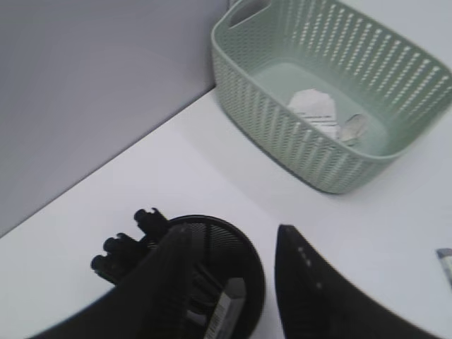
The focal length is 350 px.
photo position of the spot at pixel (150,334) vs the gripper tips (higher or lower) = lower
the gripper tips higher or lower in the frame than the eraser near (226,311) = higher
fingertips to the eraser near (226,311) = 0.3cm left, 7.0cm down, 4.8cm forward
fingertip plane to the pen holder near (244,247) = 7.6cm
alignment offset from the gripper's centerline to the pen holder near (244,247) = 0.7cm right, 4.9cm down
